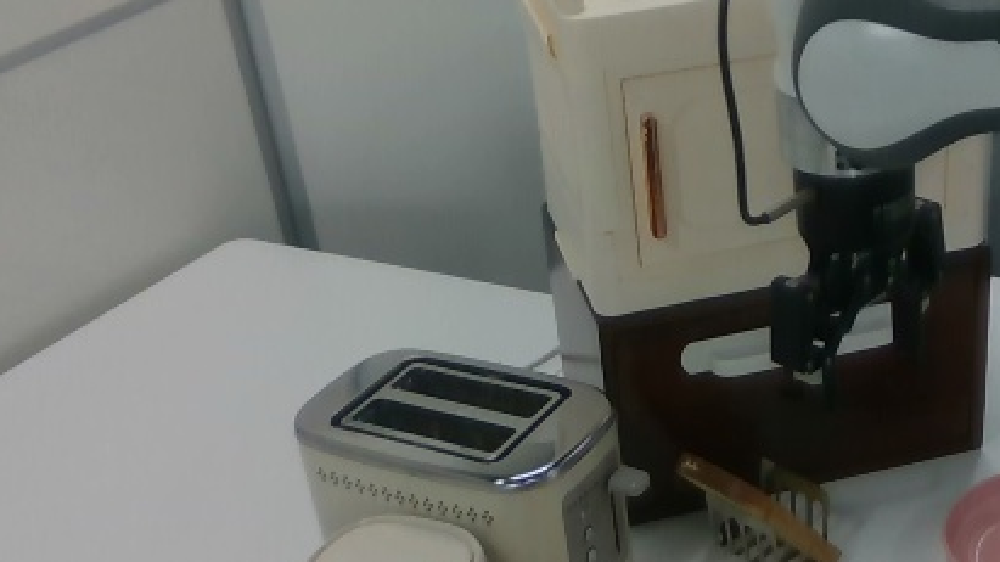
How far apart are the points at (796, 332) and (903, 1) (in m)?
0.266
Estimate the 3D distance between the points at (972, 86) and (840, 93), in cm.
6.5
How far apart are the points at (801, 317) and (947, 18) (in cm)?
26.0
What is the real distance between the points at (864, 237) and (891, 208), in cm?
2.4
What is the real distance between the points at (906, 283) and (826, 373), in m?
0.082
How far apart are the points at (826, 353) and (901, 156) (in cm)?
21.7
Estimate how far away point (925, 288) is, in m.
0.994
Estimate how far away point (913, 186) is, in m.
0.910
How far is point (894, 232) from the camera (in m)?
0.907
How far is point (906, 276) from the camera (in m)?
0.966
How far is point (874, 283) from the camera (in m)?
0.954
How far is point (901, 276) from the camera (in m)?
0.962
